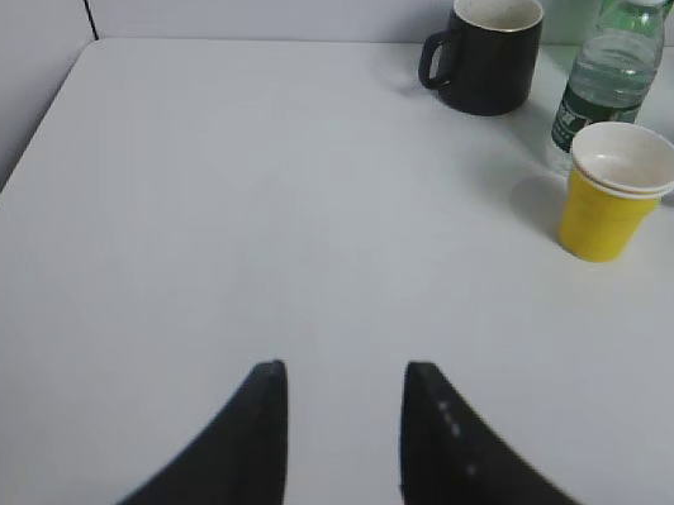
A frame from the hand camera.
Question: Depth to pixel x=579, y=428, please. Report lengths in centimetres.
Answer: Around 37.6 centimetres.

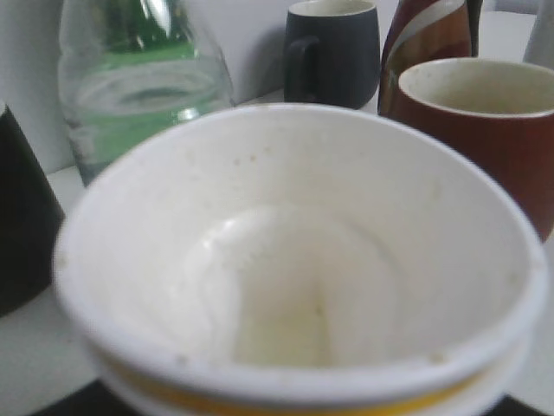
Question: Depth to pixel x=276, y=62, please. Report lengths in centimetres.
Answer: Around 44.0 centimetres.

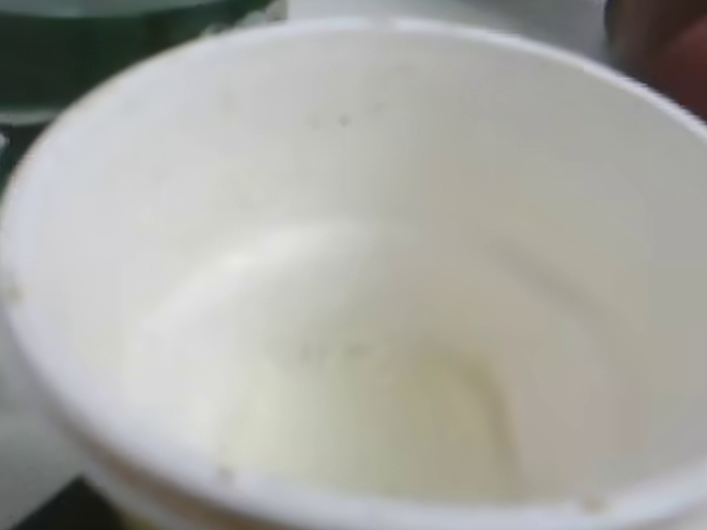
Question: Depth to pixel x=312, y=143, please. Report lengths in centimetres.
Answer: Around 11.2 centimetres.

